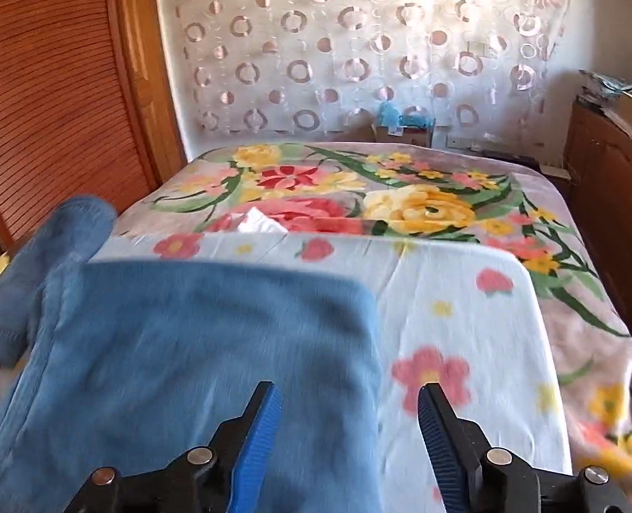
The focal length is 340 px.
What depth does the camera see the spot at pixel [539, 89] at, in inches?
Its depth is about 54.6 in.
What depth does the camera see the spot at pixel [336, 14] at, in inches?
Its depth is about 58.9 in.
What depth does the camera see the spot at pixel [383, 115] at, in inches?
Its depth is about 68.6 in.
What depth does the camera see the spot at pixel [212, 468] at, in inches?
Its depth is about 2.8 in.
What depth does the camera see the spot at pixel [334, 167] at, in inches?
Its depth is about 46.9 in.
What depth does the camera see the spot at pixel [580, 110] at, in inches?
Its depth is about 51.0 in.
